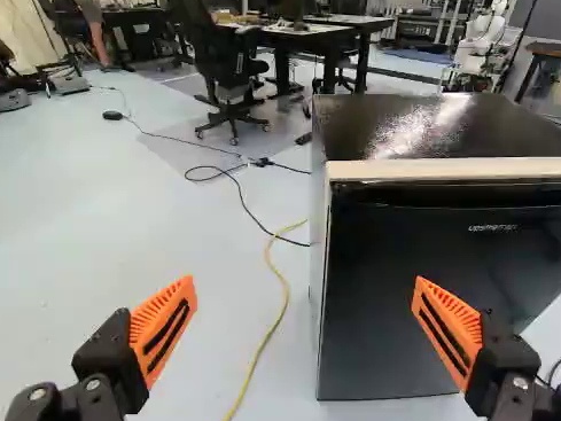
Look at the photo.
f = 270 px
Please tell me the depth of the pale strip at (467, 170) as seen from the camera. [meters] 0.37 metres
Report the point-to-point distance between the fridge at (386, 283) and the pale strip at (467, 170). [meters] 0.22 metres
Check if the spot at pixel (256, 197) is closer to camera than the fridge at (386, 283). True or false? False
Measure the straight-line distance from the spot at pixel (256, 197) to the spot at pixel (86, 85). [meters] 3.55 metres
